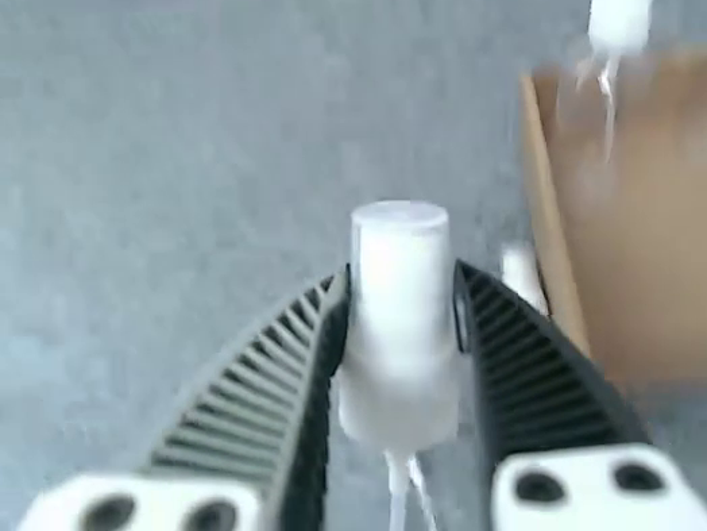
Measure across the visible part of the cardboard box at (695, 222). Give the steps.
True size ≈ 18.0 cm
Edges: (689, 51), (702, 378)
Apparent size = √((702 − 689)² + (378 − 51)²) = 327 px
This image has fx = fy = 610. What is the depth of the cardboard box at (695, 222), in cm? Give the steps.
Depth = focal length × true size / apparent size = 610 × 18.0 / 327 = 33.6 cm
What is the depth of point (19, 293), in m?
0.356
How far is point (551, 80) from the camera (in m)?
0.352
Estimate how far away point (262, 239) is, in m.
0.363
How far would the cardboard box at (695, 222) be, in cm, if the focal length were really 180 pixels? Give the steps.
Depth = focal length × true size / apparent size = 180 × 18.0 / 327 = 9.9 cm
